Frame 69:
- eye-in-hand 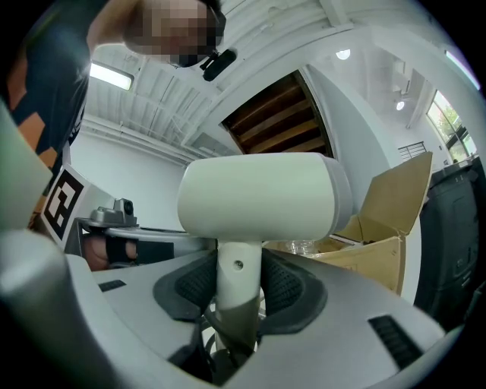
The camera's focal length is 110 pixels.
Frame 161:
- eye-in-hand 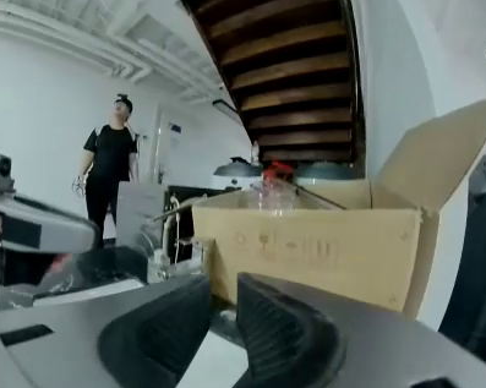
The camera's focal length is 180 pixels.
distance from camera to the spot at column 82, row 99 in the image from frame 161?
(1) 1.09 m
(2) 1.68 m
2

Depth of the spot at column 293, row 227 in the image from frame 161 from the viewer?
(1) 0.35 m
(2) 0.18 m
1

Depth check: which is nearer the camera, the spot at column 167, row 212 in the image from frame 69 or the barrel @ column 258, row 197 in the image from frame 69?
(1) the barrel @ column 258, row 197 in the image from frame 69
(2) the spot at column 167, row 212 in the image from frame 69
1

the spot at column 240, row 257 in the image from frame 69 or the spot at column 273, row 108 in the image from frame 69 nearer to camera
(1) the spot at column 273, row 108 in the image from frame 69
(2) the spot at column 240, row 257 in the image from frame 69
2

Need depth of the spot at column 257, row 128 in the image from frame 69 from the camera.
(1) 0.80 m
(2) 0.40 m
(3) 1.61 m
3

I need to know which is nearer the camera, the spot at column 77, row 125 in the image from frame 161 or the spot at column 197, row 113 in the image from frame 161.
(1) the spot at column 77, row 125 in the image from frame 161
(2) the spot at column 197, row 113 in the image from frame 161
1

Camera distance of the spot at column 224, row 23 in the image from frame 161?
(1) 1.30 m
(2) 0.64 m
1

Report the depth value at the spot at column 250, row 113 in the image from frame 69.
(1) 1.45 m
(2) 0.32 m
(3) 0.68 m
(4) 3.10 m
1

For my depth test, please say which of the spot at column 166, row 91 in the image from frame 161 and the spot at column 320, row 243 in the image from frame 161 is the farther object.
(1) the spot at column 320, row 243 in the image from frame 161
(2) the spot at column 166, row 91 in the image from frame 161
2

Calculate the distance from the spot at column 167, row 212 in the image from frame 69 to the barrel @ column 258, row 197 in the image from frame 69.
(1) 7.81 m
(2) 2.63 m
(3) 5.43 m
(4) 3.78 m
2

